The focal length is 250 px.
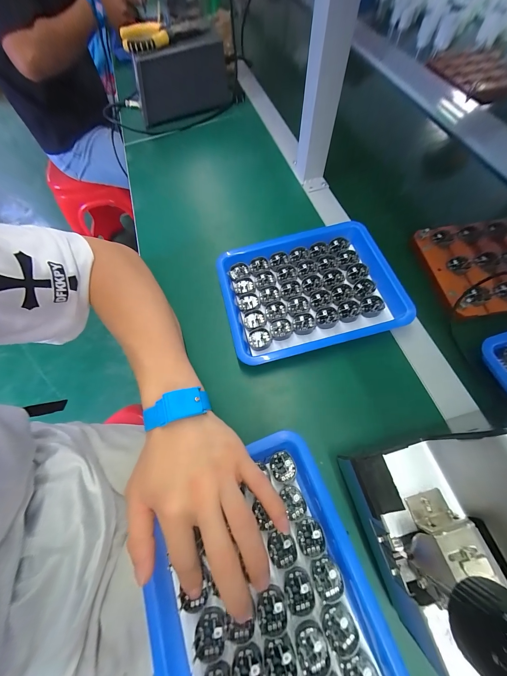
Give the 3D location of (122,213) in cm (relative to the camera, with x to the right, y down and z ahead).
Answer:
(-81.0, -76.5, 151.0)

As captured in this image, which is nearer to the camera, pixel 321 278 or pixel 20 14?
pixel 321 278

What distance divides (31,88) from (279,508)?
1.105 meters

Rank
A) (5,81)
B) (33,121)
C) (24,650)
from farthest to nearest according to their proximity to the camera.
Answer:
(33,121) → (5,81) → (24,650)

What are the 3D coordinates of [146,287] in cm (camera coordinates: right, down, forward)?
(-13.4, -6.4, 30.8)

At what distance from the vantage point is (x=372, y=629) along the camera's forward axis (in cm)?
19.2

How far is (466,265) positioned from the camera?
1.066ft

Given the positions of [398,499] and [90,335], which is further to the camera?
[90,335]

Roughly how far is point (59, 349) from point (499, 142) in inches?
66.62

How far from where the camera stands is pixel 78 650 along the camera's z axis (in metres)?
0.245

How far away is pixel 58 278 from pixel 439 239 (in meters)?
0.490

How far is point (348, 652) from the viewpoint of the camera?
0.187 metres

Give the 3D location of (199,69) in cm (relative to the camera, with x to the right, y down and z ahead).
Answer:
(-11.4, -56.1, 51.3)

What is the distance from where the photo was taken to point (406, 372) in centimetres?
30.4

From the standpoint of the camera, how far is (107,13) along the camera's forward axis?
2.161ft

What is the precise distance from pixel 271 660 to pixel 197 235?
790 mm

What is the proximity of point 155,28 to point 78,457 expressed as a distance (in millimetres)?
761

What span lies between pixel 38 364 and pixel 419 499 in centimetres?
142.3

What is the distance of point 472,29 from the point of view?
72.2 cm

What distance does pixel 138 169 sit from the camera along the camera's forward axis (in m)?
0.578

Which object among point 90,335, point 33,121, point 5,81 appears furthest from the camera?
point 90,335

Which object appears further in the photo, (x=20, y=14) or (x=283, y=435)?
(x=20, y=14)

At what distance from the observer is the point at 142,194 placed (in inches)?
24.35
